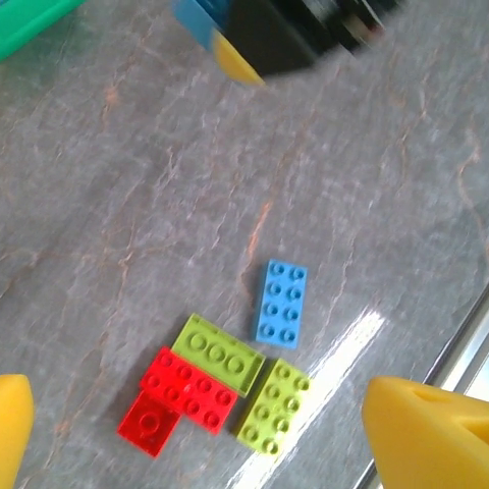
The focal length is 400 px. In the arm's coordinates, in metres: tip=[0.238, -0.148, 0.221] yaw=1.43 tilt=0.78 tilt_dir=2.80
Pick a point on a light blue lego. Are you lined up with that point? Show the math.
Light blue lego: pixel (276, 323)
Where the gripper would land if lowered straight down: (147, 380)
Gap right in the image ≈ 0.096 m
Gap up in the image ≈ 0.039 m
Image right, in the arm's axes = (cos(yaw), sin(yaw)) = (cos(1.43), sin(1.43)) = (0.140, 0.990)
Image up, in the arm's axes = (-sin(yaw), cos(yaw)) = (-0.990, 0.140)
Move = gap right * image right + gap up * image up = 0.096 * (0.140, 0.990) + 0.039 * (-0.990, 0.140) = (-0.025, 0.101) m
New position = tip + move = (0.238, -0.148) + (-0.025, 0.101) = (0.213, -0.047) m
Length of the move = sqrt((-0.025)^2 + 0.101^2) = 0.104 m
Lined up (within 0.02 m)? 0.104 >= 0.02, so no
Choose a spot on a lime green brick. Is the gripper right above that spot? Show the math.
Lime green brick: pixel (202, 343)
Where the gripper would land if lowered straight down: (147, 380)
Gap right in the image ≈ 0.041 m
Gap up in the image ≈ 0.025 m
Image right, in the arm's axes = (cos(yaw), sin(yaw)) = (cos(1.43), sin(1.43)) = (0.140, 0.990)
Image up, in the arm's axes = (-sin(yaw), cos(yaw)) = (-0.990, 0.140)
Move = gap right * image right + gap up * image up = 0.041 * (0.140, 0.990) + 0.025 * (-0.990, 0.140) = (-0.019, 0.044) m
New position = tip + move = (0.238, -0.148) + (-0.019, 0.044) = (0.219, -0.104) m
Length of the move = sqrt((-0.019)^2 + 0.044^2) = 0.048 m
Lined up (within 0.02 m)? 0.048 >= 0.02, so no
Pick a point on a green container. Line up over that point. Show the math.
Green container: pixel (3, 24)
Where the gripper would land if lowered straight down: (147, 380)
Gap right in the image ≈ -0.119 m
Gap up in the image ≈ 0.263 m
Image right, in the arm's axes = (cos(yaw), sin(yaw)) = (cos(1.43), sin(1.43)) = (0.140, 0.990)
Image up, in the arm's axes = (-sin(yaw), cos(yaw)) = (-0.990, 0.140)
Move = gap right * image right + gap up * image up = -0.119 * (0.140, 0.990) + 0.263 * (-0.990, 0.140) = (-0.277, -0.081) m
New position = tip + move = (0.238, -0.148) + (-0.277, -0.081) = (-0.039, -0.229) m
Length of the move = sqrt((-0.277)^2 + (-0.081)^2) = 0.289 m
Lined up before moving (within 0.02 m)? 0.289 >= 0.02, so no
